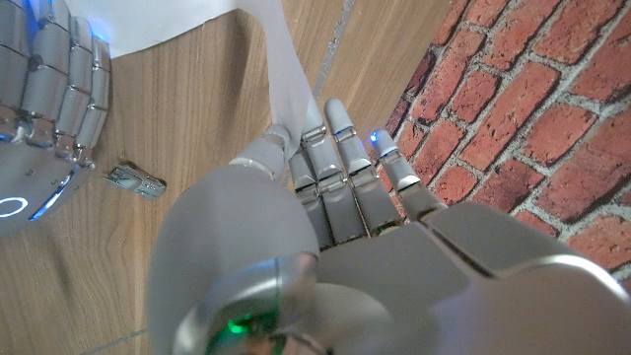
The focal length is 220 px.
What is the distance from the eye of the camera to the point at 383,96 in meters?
0.502

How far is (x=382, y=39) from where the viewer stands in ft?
1.333

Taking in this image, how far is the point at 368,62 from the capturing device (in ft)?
1.373

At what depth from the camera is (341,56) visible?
0.377 metres

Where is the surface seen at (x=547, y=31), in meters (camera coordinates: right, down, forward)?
(0.385, -0.227, 0.357)

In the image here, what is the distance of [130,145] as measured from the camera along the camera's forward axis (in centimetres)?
27.4

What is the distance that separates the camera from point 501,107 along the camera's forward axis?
1.324 feet

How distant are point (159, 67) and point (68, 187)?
14.4 cm

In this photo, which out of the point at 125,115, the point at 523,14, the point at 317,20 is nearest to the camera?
the point at 125,115

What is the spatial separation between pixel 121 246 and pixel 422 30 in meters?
0.659

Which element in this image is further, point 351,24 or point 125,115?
point 351,24

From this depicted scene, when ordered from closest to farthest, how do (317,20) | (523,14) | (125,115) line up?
(125,115)
(317,20)
(523,14)

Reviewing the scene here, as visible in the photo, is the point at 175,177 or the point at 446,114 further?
the point at 446,114

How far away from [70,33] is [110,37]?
28 mm

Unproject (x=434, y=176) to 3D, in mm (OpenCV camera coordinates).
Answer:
(279, -15, 495)

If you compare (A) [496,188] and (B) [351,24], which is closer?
(B) [351,24]

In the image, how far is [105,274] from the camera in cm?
35.9

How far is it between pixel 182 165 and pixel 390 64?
431 millimetres

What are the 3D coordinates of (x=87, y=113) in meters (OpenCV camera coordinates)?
(-0.214, -0.061, 0.211)

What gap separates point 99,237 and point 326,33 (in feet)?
1.435

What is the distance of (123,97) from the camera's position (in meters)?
0.243

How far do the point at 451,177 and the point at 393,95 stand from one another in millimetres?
215

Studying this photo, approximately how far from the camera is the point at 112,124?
0.828ft
